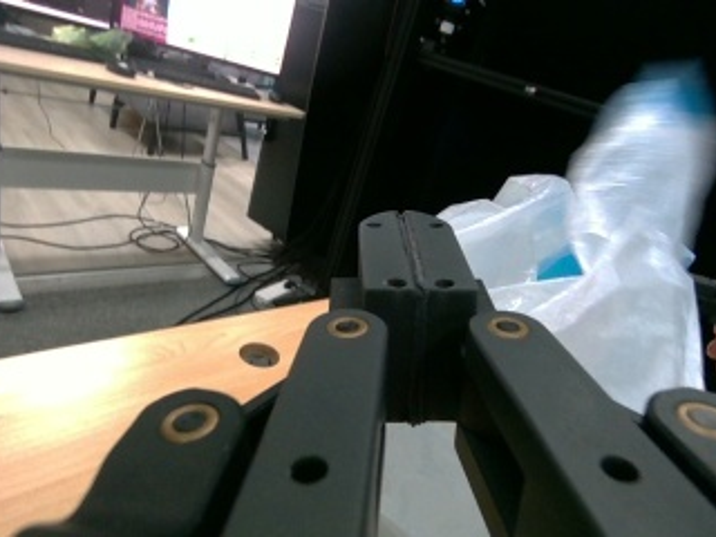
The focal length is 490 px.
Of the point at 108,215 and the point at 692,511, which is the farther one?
the point at 108,215

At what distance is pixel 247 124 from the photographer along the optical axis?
367.5 centimetres

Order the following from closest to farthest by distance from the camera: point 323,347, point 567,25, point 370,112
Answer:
1. point 323,347
2. point 567,25
3. point 370,112

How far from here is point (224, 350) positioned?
58.3 cm

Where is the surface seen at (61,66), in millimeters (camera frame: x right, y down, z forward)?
(-809, -553, 1338)

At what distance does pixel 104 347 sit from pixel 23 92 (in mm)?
3915

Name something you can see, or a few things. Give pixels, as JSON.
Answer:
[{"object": "bag", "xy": [623, 278]}]

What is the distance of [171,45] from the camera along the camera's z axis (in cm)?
171.9

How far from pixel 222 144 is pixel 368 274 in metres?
3.94

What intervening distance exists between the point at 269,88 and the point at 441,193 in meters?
0.85

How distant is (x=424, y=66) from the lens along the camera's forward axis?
1.50 m

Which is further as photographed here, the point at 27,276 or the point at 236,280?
the point at 236,280

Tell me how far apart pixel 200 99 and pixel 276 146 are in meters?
0.58

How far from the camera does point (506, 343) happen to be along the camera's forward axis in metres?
0.07

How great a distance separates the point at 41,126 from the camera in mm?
3020

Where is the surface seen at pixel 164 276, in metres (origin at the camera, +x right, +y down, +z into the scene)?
(-0.759, 0.031, 1.926)

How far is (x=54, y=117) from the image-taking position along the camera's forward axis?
3.25 meters

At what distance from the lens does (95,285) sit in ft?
5.74
